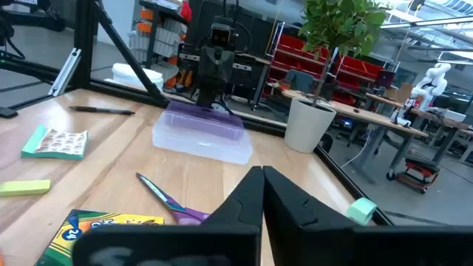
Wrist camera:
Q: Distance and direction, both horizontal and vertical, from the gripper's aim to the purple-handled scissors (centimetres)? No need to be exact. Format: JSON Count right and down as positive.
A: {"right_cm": -8, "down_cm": 16}
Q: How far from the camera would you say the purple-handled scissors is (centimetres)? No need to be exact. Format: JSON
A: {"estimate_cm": 32}
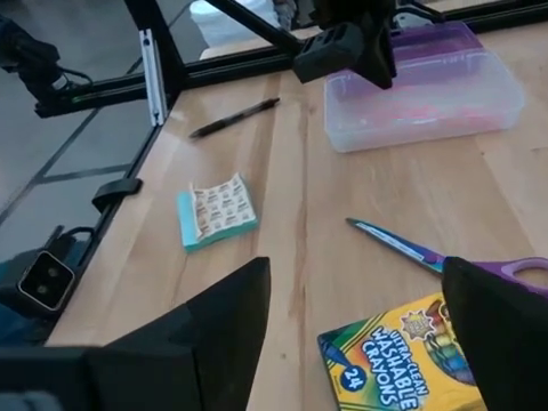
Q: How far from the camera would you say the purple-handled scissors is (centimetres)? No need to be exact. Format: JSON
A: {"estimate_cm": 30}
